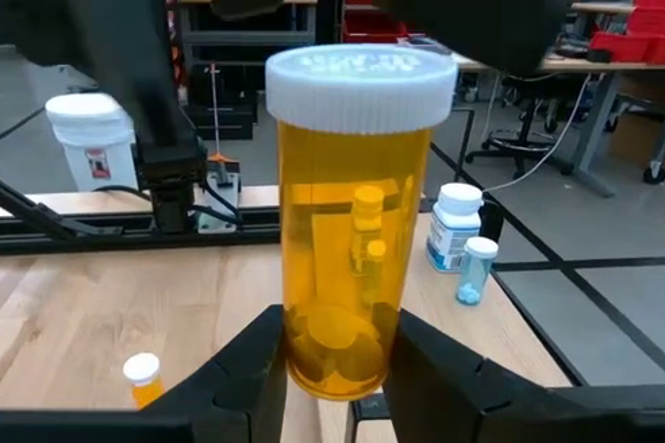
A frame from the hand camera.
**Question:** To move the bottle near (454, 218) away from the middle of the image, do I slide it left or right?
[A] right [B] left
**Answer:** A

**Question:** If x increases rightward in the image, is the image x of the bottle near (454, 218) minus the image x of the white cap near (346, 88) negative or positive?
[A] negative [B] positive
**Answer:** B

**Question:** A robot ignoring depth compares the image sizes of the white cap near (346, 88) and the bottle near (454, 218). Would it underestimate or overestimate the true size of the white cap near (346, 88) relative to the bottle near (454, 218)?
[A] overestimate [B] underestimate
**Answer:** A

**Question:** Subtracting the camera distance of the white cap near (346, 88) from that of the bottle near (454, 218), is the result positive or negative?
[A] positive [B] negative
**Answer:** A

